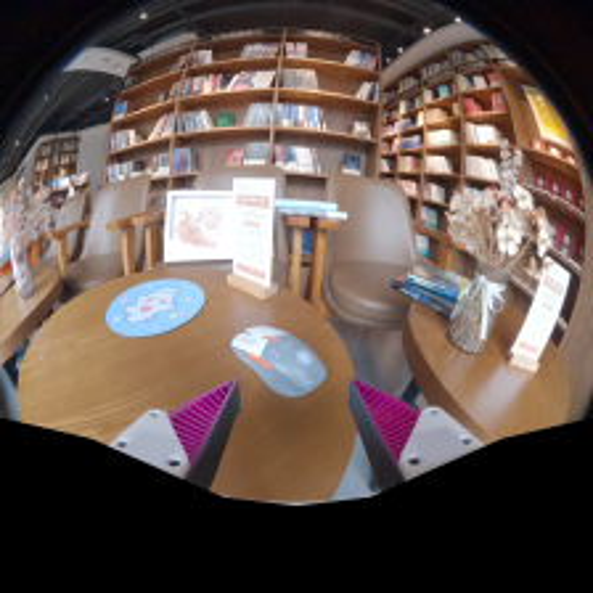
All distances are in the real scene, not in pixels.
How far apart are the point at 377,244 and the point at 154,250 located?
0.99m

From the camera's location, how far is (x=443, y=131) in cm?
163.2

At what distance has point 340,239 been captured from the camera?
3.263 feet

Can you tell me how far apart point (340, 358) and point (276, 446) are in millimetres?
152

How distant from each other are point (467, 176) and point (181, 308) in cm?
239.6

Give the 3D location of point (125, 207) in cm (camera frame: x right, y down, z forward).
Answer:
(-89.4, -45.9, 89.1)

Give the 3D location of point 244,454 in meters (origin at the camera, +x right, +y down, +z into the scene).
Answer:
(-0.047, 0.144, 0.170)

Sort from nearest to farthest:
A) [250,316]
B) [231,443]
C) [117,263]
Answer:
[231,443]
[250,316]
[117,263]

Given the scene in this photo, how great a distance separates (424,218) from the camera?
2.42 metres

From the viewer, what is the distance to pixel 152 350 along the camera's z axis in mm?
269

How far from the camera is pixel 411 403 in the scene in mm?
657

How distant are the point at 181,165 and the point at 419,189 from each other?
2.75 m

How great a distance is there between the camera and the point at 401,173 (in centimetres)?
282.5

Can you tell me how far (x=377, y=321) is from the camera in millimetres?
675

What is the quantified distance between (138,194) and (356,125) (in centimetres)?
170.9

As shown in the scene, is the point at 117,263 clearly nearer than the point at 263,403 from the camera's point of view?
No

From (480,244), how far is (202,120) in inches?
80.84

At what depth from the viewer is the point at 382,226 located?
1.01 m

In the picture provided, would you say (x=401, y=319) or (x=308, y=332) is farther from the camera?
(x=401, y=319)

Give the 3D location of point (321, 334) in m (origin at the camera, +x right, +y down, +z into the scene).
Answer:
(0.038, 0.059, 0.346)

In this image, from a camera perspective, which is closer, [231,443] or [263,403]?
[231,443]

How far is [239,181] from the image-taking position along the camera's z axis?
0.38 meters

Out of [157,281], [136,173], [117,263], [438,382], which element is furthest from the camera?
[136,173]
